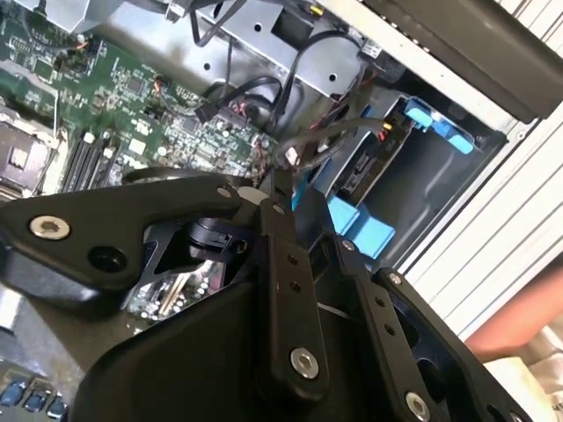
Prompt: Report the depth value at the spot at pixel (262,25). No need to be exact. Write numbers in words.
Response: Twenty-three centimetres

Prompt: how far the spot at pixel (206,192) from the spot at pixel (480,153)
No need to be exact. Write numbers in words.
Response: Nineteen centimetres

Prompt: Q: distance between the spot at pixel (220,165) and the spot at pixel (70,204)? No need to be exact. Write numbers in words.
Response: Twenty-eight centimetres

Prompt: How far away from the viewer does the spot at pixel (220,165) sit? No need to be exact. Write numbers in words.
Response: Thirty-five centimetres

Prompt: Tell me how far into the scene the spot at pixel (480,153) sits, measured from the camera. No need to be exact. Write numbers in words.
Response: Twenty-two centimetres

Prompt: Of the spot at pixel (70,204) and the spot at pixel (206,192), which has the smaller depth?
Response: The spot at pixel (70,204)

